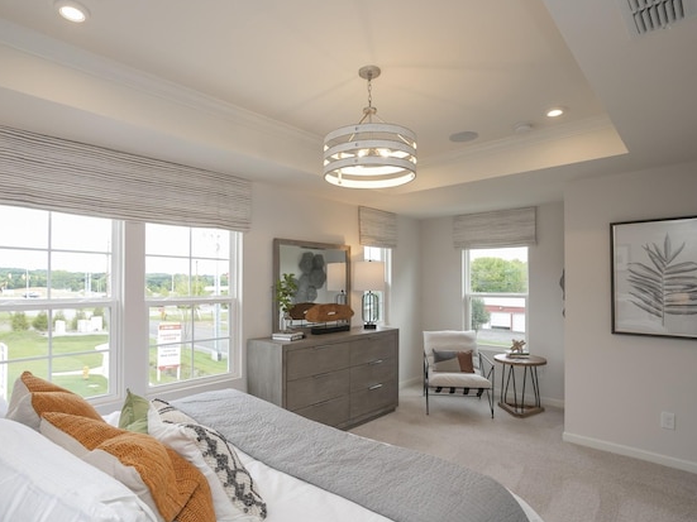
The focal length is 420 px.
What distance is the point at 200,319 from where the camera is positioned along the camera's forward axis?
11.5 feet

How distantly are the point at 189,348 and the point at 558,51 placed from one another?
3.23 metres

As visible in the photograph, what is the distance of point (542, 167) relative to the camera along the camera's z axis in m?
3.43

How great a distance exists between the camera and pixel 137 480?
1056 mm

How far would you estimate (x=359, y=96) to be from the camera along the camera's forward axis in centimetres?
277

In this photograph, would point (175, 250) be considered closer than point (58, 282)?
No

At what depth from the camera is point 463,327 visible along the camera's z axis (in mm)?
5629

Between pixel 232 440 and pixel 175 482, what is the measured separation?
2.60 ft

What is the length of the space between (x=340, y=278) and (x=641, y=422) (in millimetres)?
2903

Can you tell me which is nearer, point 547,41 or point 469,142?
point 547,41

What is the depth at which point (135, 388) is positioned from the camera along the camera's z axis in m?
3.01

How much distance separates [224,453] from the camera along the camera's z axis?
142 centimetres

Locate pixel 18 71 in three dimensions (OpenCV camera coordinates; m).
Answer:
(-1.62, -0.93, 2.03)

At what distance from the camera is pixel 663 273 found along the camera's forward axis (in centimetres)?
336

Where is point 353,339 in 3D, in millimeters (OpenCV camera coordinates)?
(46, 761, 4117)

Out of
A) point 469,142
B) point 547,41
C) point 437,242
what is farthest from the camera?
point 437,242

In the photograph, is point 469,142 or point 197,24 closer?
point 197,24

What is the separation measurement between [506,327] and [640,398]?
192 cm

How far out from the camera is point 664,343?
3.38 metres

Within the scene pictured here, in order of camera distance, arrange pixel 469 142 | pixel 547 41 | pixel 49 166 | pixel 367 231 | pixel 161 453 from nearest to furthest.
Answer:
pixel 161 453 → pixel 547 41 → pixel 49 166 → pixel 469 142 → pixel 367 231

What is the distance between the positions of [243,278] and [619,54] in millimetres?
3015

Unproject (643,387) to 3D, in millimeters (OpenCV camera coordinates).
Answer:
(2356, 1012, 3459)

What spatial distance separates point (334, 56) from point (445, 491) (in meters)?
2.11
